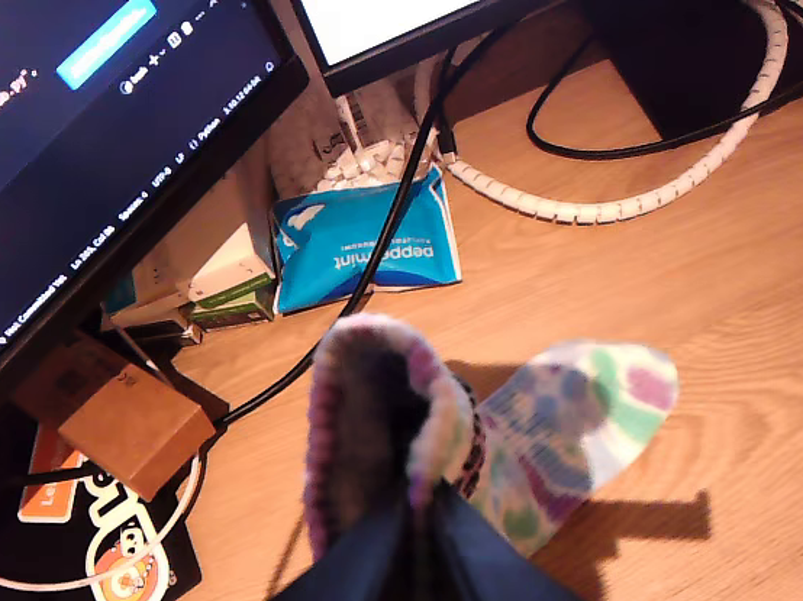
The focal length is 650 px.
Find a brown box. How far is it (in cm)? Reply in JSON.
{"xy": [134, 420], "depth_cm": 35.5}
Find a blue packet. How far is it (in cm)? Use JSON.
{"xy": [358, 241], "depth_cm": 39.2}
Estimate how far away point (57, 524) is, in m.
0.378
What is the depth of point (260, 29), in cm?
29.5
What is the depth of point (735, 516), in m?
0.318
